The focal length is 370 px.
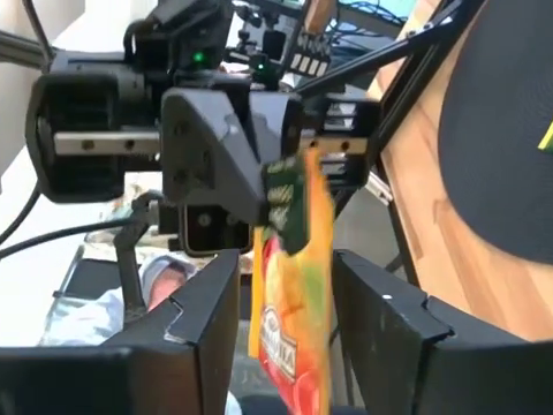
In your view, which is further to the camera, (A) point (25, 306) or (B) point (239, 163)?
(A) point (25, 306)

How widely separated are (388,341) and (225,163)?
0.318ft

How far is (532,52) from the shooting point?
405 mm

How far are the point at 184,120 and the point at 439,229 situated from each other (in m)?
0.410

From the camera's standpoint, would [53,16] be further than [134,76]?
Yes

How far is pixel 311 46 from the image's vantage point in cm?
173.1

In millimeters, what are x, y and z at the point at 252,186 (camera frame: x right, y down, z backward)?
(-9, -8, -135)

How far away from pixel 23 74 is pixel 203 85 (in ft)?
13.793

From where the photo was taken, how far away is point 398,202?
59.5 centimetres

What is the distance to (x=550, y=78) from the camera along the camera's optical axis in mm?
377

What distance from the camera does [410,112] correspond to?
0.619 meters

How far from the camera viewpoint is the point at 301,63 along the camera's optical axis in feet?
5.818

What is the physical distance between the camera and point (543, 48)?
1.291 ft

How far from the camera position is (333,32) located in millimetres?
1718

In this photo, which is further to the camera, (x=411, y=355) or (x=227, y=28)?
(x=227, y=28)

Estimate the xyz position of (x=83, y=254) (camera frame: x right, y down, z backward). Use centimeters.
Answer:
(-144.8, 34.9, -273.4)

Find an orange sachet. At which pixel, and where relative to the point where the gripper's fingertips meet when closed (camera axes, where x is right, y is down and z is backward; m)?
(293, 287), offset (0.000, 0.005, -0.001)

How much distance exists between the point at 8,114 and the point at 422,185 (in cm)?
403.1
